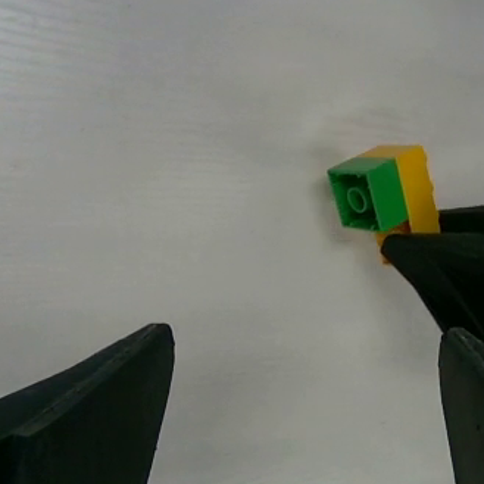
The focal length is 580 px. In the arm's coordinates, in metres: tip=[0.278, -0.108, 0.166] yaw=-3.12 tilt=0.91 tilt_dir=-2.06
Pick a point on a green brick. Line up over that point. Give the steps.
Green brick: at (367, 183)
Going straight down, the gripper lands at: (147, 274)
Gap right in the picture ≈ 0.094 m
Gap up in the picture ≈ 0.043 m
Picture right, in the arm's axes = (cos(yaw), sin(yaw)) = (cos(-3.12), sin(-3.12)) = (-1.000, -0.022)
Picture up, in the arm's axes = (-sin(yaw), cos(yaw)) = (0.022, -1.000)
Move = gap right × picture right + gap up × picture up = 0.094 × (-1.000, -0.022) + 0.043 × (0.022, -1.000) = (-0.093, -0.045) m
New position = tip + move = (0.278, -0.108) + (-0.093, -0.045) = (0.185, -0.153) m
Length of the move = √((-0.093)² + (-0.045)²) = 0.103 m
Lined up already (within 0.02 m)? 0.103 ≥ 0.02, so no
